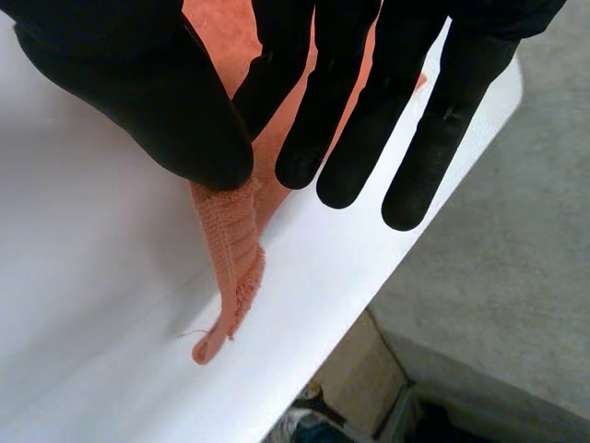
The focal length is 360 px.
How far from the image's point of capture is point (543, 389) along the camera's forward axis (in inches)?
40.02

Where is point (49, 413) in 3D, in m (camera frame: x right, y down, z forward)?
(-0.121, 0.098, 0.180)

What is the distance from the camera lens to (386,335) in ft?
4.59

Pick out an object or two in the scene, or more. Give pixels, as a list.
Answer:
- towel (230,250)

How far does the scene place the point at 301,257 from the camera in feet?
0.94

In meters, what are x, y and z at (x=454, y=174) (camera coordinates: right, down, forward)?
(0.204, -0.055, 0.453)

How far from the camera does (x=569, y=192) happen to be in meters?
0.69

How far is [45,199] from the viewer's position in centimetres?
18.1

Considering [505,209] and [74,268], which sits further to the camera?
[505,209]

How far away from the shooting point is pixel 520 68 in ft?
2.05

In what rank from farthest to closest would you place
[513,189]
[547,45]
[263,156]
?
[513,189]
[547,45]
[263,156]

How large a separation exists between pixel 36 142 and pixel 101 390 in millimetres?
134

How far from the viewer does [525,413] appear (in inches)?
44.21

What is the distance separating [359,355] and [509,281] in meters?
0.66

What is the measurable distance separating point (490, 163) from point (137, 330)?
76.4 cm

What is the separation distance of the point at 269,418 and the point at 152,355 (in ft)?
0.34

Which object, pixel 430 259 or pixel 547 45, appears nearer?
pixel 547 45

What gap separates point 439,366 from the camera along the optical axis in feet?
4.22
